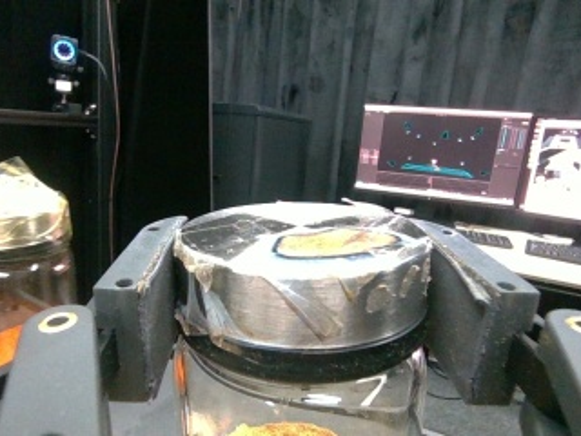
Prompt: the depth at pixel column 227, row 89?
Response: 212.5 centimetres

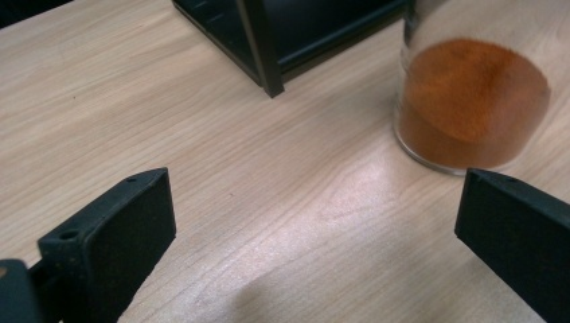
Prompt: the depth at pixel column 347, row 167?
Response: 17.2 centimetres

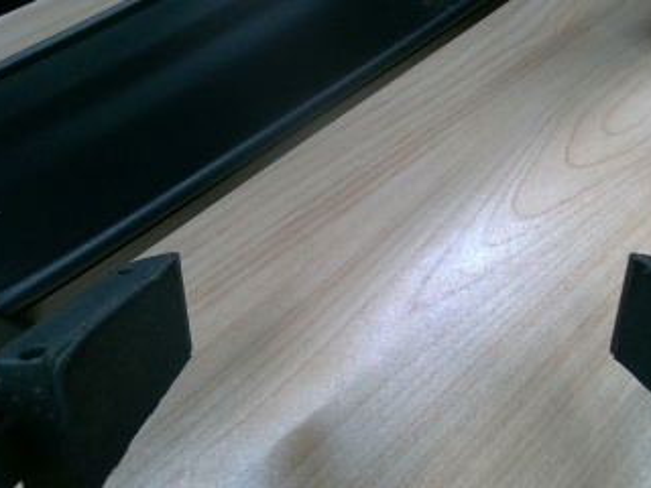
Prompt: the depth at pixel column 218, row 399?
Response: 16.9 centimetres

